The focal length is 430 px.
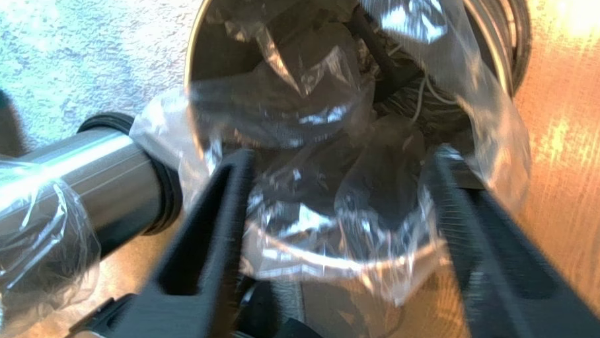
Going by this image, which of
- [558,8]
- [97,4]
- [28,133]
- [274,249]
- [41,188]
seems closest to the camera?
[274,249]

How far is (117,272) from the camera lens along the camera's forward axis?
34.51 inches

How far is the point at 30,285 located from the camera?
0.511m

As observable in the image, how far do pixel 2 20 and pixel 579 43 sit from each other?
2.859 ft

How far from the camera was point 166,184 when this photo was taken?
702mm

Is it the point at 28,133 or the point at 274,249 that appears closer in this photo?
the point at 274,249

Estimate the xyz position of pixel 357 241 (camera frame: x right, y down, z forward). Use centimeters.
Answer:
(3.5, 4.5, 26.1)

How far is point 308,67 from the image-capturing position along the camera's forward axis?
12.15 inches

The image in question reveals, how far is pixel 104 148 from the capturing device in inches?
25.52

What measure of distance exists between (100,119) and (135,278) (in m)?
0.337

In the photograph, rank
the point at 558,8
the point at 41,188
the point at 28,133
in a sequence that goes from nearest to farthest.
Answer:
the point at 558,8, the point at 41,188, the point at 28,133

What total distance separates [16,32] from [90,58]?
0.168 metres

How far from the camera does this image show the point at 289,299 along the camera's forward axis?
28.15 inches

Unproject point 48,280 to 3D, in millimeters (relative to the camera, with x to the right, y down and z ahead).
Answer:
(-318, 141, 531)

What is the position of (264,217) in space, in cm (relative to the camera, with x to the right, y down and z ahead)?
(-2.5, 3.3, 28.7)

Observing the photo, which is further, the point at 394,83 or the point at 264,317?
the point at 264,317

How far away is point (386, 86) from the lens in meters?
0.468

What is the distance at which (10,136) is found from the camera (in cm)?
86.0

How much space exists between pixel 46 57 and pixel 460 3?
0.750m

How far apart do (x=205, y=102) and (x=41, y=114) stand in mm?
676

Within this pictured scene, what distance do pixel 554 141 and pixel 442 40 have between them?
357 millimetres

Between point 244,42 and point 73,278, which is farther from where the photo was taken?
point 73,278

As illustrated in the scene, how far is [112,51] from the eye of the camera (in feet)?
2.196
